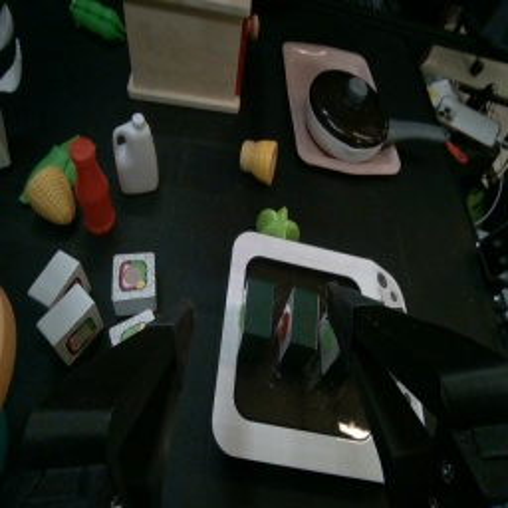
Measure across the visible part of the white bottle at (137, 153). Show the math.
True span: about 3.7 cm
Endpoints: (116, 157), (155, 150)
Apparent span = sqrt((155 - 116)^2 + (157 - 150)^2) = 40 px
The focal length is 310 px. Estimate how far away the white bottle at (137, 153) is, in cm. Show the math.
Distance from the camera = focal length * true span / apparent span = 310 * 3.7 / 40 = 28.7 cm
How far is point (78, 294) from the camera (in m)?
0.239
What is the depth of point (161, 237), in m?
0.315
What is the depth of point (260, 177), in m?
0.359
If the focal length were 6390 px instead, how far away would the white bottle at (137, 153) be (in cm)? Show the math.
Distance from the camera = focal length * true span / apparent span = 6390 * 3.7 / 40 = 591.1 cm
